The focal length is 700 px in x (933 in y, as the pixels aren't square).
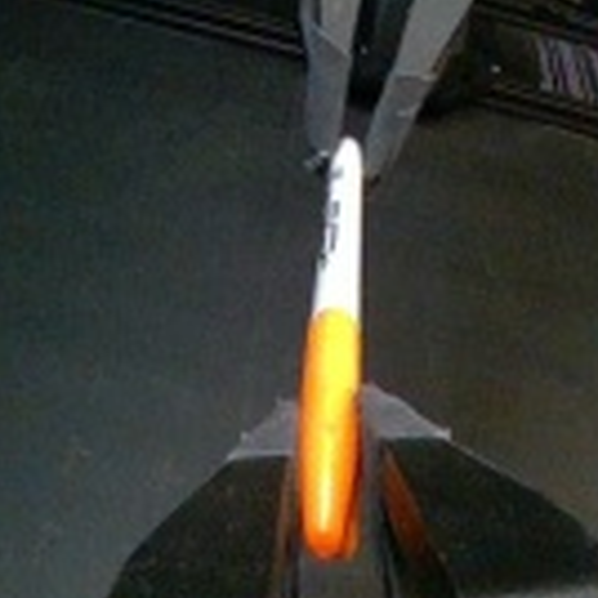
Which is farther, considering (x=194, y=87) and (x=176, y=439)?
(x=194, y=87)

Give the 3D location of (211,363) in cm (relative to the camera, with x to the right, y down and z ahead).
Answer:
(-5.5, 3.1, 44.4)

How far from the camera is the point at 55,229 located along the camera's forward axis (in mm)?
496

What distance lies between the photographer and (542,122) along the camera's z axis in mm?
698

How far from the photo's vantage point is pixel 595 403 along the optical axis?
47.7 centimetres

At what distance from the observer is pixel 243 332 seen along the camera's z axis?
0.47 meters

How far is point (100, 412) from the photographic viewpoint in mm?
409

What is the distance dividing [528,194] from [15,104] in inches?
17.39

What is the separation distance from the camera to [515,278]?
543 millimetres

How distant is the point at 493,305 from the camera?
20.47 inches

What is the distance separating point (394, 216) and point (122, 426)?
0.26 meters

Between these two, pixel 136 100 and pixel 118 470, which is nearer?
pixel 118 470

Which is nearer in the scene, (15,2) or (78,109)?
(78,109)

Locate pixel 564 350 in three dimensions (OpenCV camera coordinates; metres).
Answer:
(0.193, 0.028, 0.503)

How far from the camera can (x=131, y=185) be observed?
53.8 centimetres

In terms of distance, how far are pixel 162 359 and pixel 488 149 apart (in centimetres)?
36.1

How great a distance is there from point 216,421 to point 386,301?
15.2 cm

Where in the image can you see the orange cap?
(328, 475)
